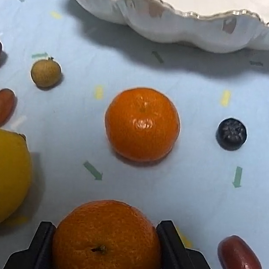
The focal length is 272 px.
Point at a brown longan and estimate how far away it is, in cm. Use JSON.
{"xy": [45, 73], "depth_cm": 19.1}
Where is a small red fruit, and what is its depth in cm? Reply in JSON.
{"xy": [1, 111], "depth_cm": 18.5}
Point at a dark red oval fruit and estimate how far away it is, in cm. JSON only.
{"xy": [240, 261], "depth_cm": 12.7}
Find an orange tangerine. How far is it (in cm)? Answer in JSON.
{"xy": [106, 265], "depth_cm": 9.0}
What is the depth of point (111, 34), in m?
0.229
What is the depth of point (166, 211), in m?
0.155
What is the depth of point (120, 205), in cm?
10.9
